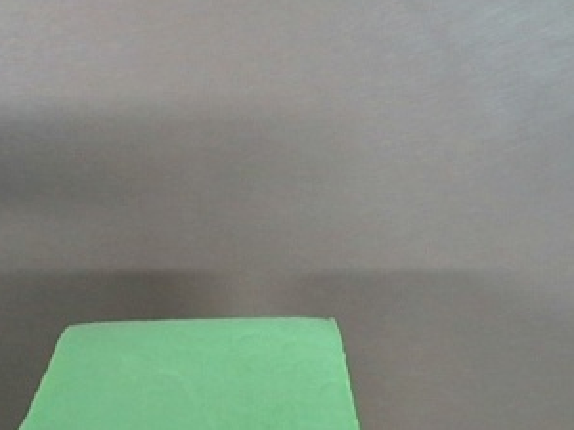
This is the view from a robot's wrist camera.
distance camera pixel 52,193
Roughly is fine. Somewhere near 0.24 m.
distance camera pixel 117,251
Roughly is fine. Somewhere near 0.24 m.
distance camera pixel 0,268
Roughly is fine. Somewhere near 0.24 m.
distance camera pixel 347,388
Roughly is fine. Somewhere near 0.14 m.
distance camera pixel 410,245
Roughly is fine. Somewhere near 0.24 m.
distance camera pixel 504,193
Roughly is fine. Somewhere near 0.24 m.
